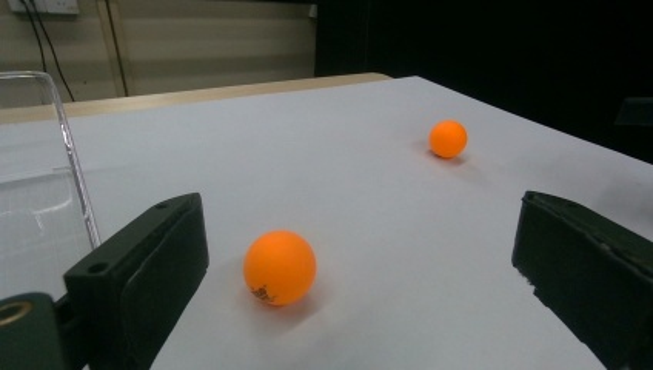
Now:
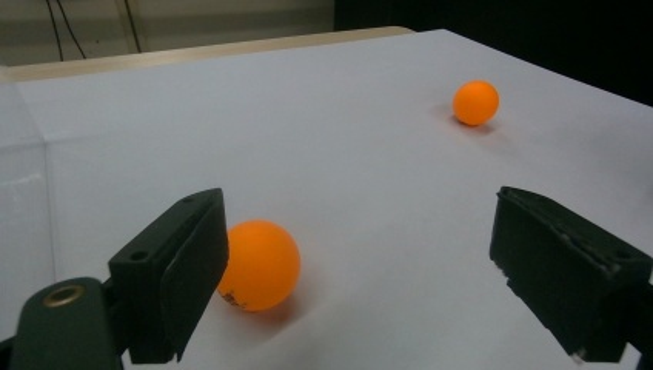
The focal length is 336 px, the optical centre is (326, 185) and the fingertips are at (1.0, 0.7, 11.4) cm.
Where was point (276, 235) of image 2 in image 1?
[298, 241]
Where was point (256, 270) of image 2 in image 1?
[284, 268]
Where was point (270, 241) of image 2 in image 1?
[293, 246]
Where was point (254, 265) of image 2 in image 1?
[282, 265]
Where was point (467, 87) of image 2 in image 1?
[440, 125]
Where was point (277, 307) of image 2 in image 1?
[298, 302]
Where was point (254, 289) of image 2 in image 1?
[282, 284]
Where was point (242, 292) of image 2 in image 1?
[272, 286]
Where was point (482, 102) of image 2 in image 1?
[454, 138]
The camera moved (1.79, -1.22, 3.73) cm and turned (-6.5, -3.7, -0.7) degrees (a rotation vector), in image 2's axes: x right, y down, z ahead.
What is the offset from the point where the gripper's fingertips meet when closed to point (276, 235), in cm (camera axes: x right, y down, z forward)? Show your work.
In image 1: (298, 241)
Lens distortion: small
With the camera's turn undone = (298, 241) rotated by (6.5, 3.7, 0.7) degrees = (320, 202)
Disparity in x = 320 - 276 = 44 px
Pixels from centre = 320 - 326 = -6 px
Depth = (focal length · move right - pixels from centre · move ahead) / disparity = (336 · 1.79 - (-6) · 3.73) / 44 = (601.44 - (-22.38)) / 44 = 623.82 / 44 = 14.2 cm
Right of the camera = (x - centre x) · depth / focal length = (276 - 326) · 14.2 / 336 = -2.1 cm
Down from the camera = (y - centre y) · depth / focal length = (235 - 185) · 14.2 / 336 = 2.1 cm
From the fingertips = (right, down, depth) - fingertips = (-2.1, 2.1, 14.2) - (1.0, 0.7, 11.4) = (-3.1, 1.4, 2.8) cm
Between the fingers? no
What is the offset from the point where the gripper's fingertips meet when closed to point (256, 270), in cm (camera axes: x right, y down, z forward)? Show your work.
In image 1: (284, 268)
Lens distortion: small
With the camera's turn undone = (284, 268) rotated by (6.5, 3.7, 0.7) degrees = (306, 228)
Disparity in x = 306 - 256 = 50 px
Pixels from centre = 306 - 326 = -20 px
Depth = (focal length · move right - pixels from centre · move ahead) / disparity = (336 · 1.79 - (-20) · 3.73) / 50 = (601.44 - (-74.6)) / 50 = 676.04 / 50 = 13.5 cm
Right of the camera = (x - centre x) · depth / focal length = (256 - 326) · 13.5 / 336 = -2.8 cm
Down from the camera = (y - centre y) · depth / focal length = (270 - 185) · 13.5 / 336 = 3.4 cm
From the fingertips = (right, down, depth) - fingertips = (-2.8, 3.4, 13.5) - (1.0, 0.7, 11.4) = (-3.8, 2.7, 2.1) cm
Between the fingers? no
